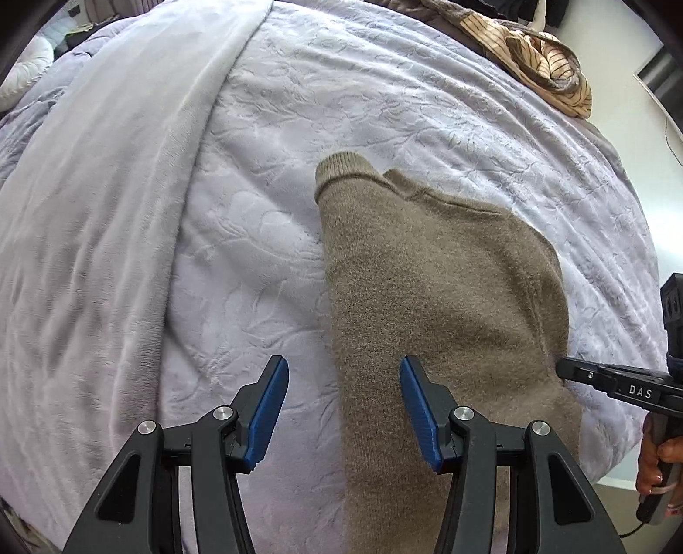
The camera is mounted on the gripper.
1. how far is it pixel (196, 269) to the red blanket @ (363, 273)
No red blanket in view, so I can't say.
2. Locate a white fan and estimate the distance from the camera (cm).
This photo doesn't show any white fan.
